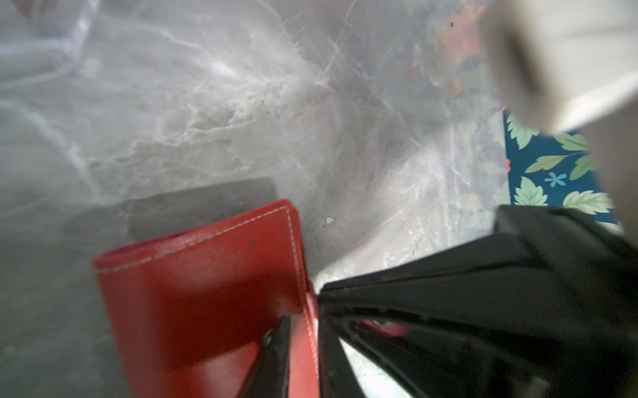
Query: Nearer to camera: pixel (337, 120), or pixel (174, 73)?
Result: Pixel (174, 73).
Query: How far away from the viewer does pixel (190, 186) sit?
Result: Approximately 0.09 m.
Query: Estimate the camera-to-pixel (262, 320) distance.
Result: Approximately 0.09 m.
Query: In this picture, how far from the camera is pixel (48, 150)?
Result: Approximately 0.07 m.
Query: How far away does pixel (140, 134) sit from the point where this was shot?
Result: Approximately 0.08 m.
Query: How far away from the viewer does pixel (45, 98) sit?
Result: Approximately 0.07 m.
